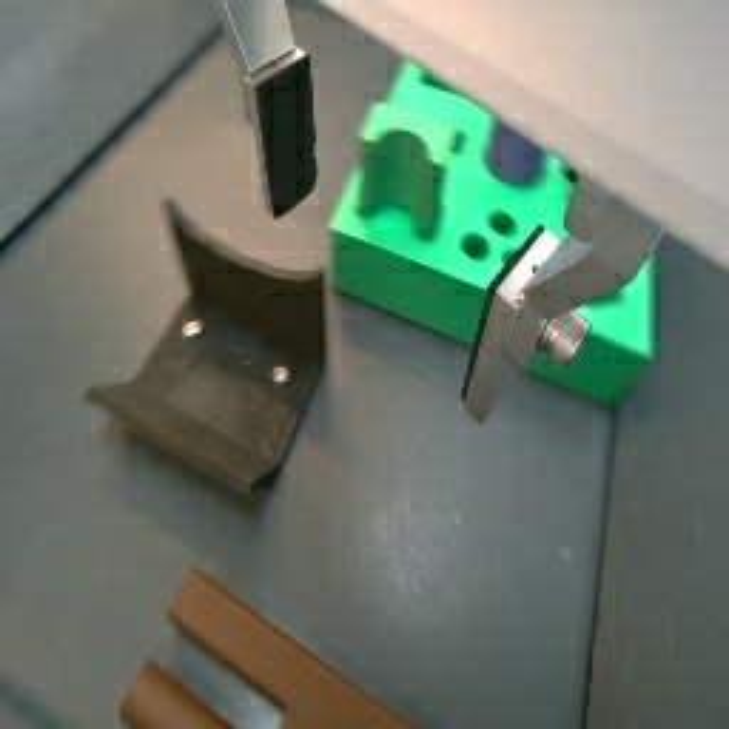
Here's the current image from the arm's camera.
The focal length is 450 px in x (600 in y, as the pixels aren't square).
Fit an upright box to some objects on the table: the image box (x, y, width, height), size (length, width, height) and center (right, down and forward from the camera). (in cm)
black curved bracket: [88, 202, 237, 291]; [11.8, 10.4, 6.2]; [-10.1, 0.0, 29.6] cm

